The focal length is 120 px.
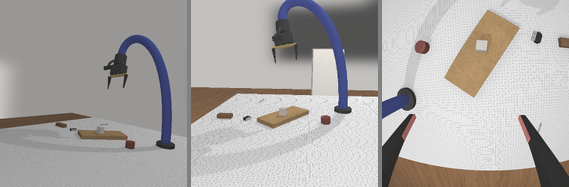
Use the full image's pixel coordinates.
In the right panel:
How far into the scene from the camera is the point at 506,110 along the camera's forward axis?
0.377 meters

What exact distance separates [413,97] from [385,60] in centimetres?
22.7

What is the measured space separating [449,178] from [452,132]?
1778mm

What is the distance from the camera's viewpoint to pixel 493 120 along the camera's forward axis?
39.0 centimetres

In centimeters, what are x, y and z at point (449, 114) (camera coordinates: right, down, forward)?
(-9.1, 7.4, 40.9)

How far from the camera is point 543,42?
316 mm

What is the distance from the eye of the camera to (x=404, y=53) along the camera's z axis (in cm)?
38.9

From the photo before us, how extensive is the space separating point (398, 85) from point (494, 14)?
43.5 cm

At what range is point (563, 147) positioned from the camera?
372mm

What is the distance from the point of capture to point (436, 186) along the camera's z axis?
173.7 cm

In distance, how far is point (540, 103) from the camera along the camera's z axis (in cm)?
35.6

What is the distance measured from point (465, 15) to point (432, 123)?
401mm

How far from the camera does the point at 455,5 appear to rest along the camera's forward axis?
0.330m

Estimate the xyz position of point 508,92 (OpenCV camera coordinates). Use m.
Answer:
(0.102, -0.003, 0.365)

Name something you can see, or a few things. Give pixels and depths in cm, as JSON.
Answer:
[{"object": "block", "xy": [481, 45], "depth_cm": 29.6}, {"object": "plug", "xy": [536, 37], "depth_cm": 30.5}, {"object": "box", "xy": [481, 63], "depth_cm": 33.9}, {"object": "cap", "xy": [422, 47], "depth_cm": 34.5}]
